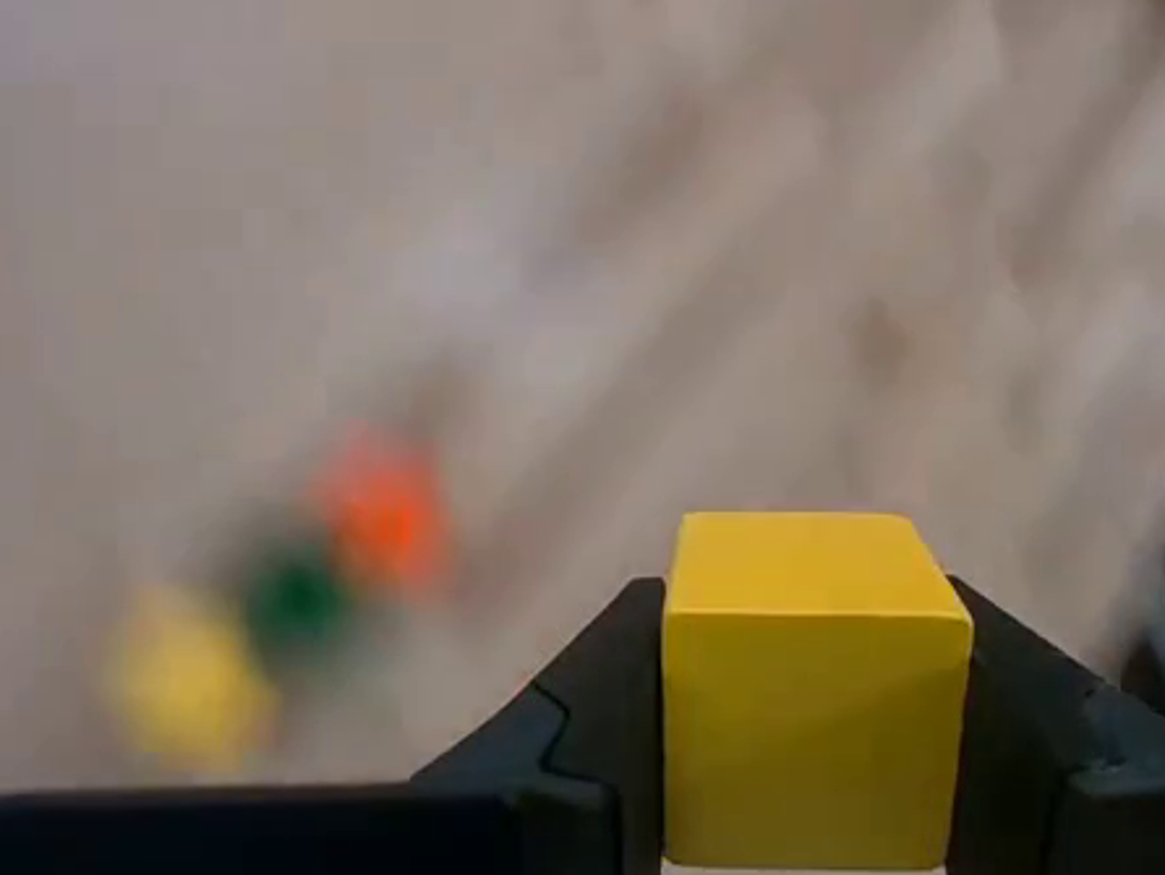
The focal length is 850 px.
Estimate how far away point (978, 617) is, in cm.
9.1
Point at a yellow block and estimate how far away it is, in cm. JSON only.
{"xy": [813, 685], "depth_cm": 8.0}
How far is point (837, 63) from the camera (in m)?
0.404
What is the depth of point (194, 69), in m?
0.267
